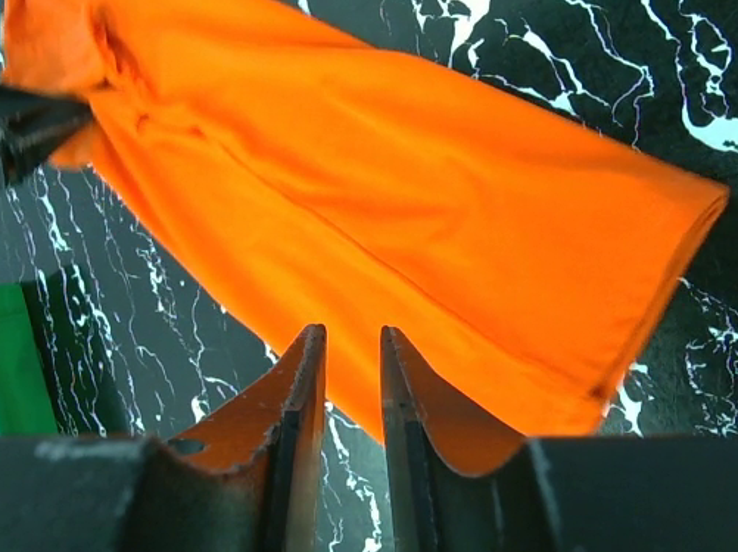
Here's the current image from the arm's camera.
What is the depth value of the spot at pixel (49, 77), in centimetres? It's roughly 47.4 cm from the lens.
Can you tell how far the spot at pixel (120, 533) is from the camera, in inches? Roughly 1.2 in from the viewpoint.
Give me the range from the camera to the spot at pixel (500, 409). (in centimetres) Around 29.8 cm.
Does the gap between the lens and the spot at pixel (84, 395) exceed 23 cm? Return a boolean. true
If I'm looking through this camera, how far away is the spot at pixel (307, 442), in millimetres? 82 mm from the camera.
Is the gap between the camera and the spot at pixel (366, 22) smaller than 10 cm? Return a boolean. false
